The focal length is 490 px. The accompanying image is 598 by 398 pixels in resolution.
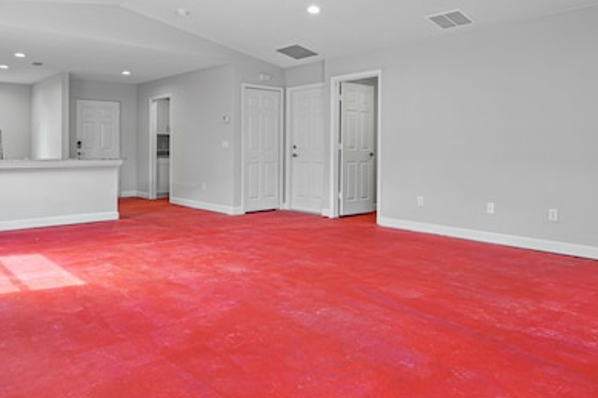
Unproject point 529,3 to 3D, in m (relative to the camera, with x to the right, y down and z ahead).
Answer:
(2.26, -1.94, 4.95)

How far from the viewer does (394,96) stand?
6.55m

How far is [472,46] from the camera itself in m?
5.74

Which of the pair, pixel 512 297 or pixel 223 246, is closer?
pixel 512 297

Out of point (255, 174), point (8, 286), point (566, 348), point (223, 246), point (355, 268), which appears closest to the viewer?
point (566, 348)

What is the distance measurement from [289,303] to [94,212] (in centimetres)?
445

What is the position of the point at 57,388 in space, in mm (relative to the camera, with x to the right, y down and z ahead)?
(-1066, 829, 2172)

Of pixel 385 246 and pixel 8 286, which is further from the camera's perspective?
pixel 385 246

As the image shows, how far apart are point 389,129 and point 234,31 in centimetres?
252

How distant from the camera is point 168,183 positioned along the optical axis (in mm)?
10241

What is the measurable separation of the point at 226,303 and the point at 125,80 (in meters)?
7.24

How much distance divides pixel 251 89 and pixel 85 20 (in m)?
2.81

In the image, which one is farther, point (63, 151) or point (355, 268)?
point (63, 151)

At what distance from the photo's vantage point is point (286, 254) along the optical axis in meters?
4.96

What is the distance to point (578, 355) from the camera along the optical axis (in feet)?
9.07

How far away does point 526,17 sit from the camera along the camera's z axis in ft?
17.2

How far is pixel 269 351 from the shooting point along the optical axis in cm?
264

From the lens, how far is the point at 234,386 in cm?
225

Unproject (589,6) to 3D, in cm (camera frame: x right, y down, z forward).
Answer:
(276, -185, 484)

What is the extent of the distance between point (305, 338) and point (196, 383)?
0.75 meters

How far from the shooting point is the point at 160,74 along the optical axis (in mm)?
8553

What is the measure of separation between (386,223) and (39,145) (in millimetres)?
7025

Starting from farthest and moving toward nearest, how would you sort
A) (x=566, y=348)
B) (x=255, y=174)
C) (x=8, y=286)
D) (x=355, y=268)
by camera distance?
1. (x=255, y=174)
2. (x=355, y=268)
3. (x=8, y=286)
4. (x=566, y=348)
